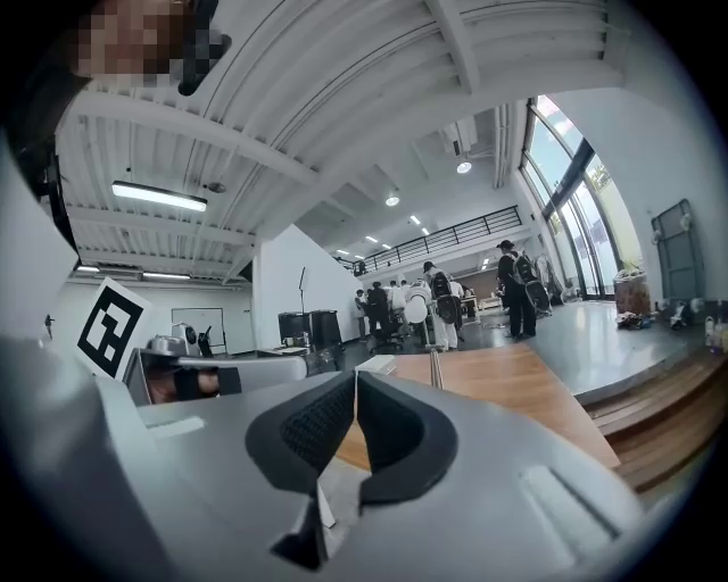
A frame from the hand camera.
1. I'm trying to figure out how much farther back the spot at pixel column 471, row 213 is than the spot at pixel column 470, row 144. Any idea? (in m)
Roughly 1.96 m farther from the camera.
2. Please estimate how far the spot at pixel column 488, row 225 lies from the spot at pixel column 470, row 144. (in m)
Around 2.95 m, point to point.
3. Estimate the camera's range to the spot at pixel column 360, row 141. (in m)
I'd say 1.50 m.
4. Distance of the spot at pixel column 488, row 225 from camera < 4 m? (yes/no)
No
